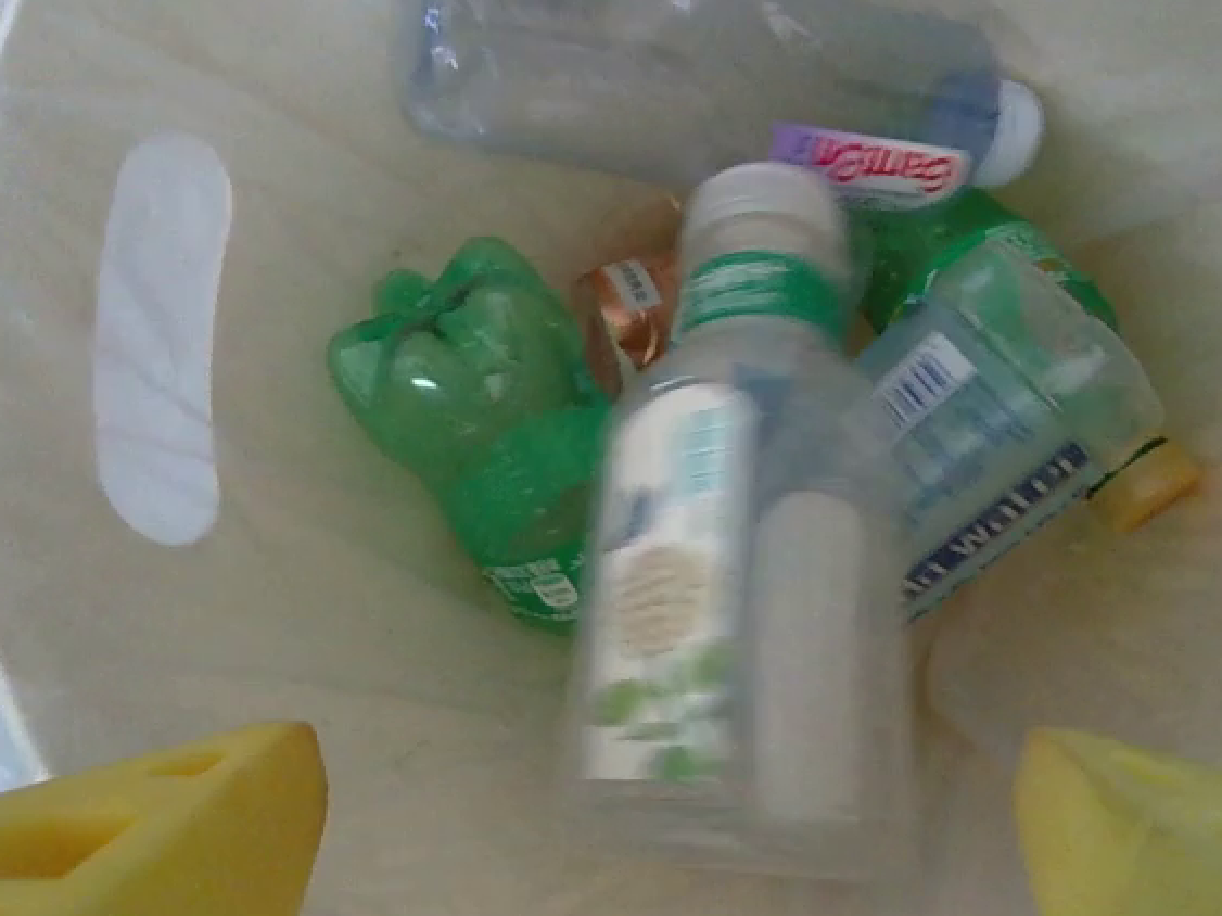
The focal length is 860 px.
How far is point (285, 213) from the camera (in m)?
0.206
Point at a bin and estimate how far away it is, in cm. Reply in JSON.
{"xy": [202, 561], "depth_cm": 17.9}
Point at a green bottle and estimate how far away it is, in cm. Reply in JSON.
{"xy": [463, 376], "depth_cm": 21.5}
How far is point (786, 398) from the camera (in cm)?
16.7
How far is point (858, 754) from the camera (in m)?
0.147
